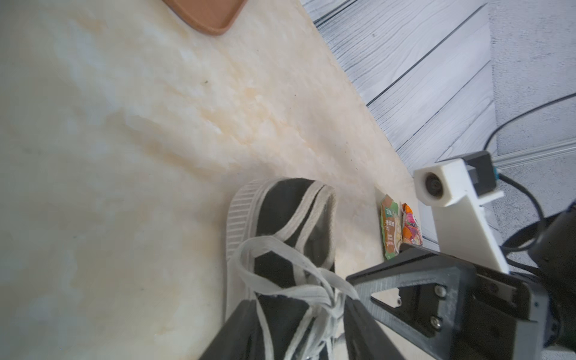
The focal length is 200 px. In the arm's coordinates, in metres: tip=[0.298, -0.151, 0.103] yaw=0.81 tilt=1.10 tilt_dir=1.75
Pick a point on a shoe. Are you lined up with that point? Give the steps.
Shoe: at (280, 211)
Spot straight below the gripper: (204, 290)
Gap right in the image ≈ 0.021 m
Gap up in the image ≈ 0.050 m
Image right, in the arm's axes = (cos(yaw), sin(yaw)) = (cos(0.81), sin(0.81)) = (0.689, 0.724)
Image up, in the arm's axes = (-sin(yaw), cos(yaw)) = (-0.724, 0.689)
Move = gap right * image right + gap up * image up = 0.021 * (0.689, 0.724) + 0.050 * (-0.724, 0.689) = (-0.022, 0.050) m
Target = tip + move = (0.298, -0.151) + (-0.022, 0.050) = (0.276, -0.101) m
Length of the move = sqrt((-0.022)^2 + 0.050^2) = 0.055 m
Lined up (within 0.02 m)? 0.055 >= 0.02, so no
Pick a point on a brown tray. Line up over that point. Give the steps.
Brown tray: at (211, 15)
Spot straight below the gripper: (204, 290)
Gap right in the image ≈ -0.033 m (as if seen from straight overhead; perspective puts the point's pixel right of the landing spot)
Gap up in the image ≈ 0.230 m
Image right, in the arm's axes = (cos(yaw), sin(yaw)) = (cos(0.81), sin(0.81)) = (0.689, 0.724)
Image up, in the arm's axes = (-sin(yaw), cos(yaw)) = (-0.724, 0.689)
Move = gap right * image right + gap up * image up = -0.033 * (0.689, 0.724) + 0.230 * (-0.724, 0.689) = (-0.189, 0.135) m
Target = tip + move = (0.298, -0.151) + (-0.189, 0.135) = (0.109, -0.016) m
Length of the move = sqrt((-0.189)^2 + 0.135^2) = 0.232 m
Lined up before moving (within 0.02 m)? 0.232 >= 0.02, so no
